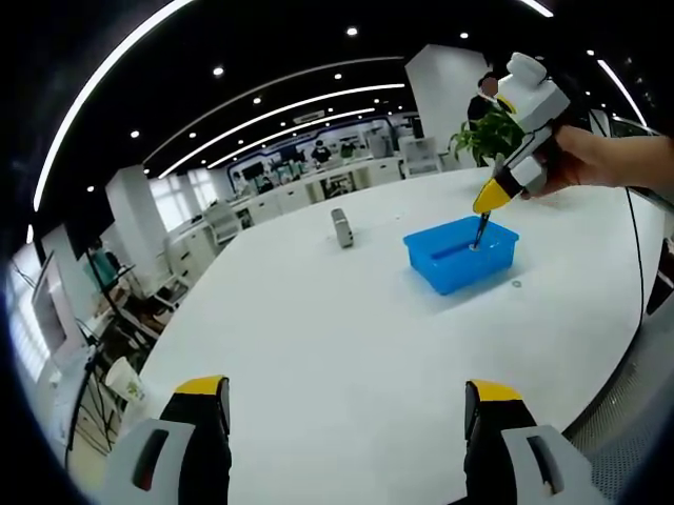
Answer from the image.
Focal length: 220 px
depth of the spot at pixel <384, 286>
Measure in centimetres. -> Looks like 35.2 centimetres.
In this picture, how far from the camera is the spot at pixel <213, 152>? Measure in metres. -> Approximately 4.242 metres.
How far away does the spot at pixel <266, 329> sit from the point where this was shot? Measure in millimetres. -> Depth: 335 millimetres.
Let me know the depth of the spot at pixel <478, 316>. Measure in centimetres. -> Approximately 24.4 centimetres.
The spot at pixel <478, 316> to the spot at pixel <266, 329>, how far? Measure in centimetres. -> About 31.2 centimetres, straight-line.
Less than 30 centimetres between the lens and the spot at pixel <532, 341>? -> Yes.
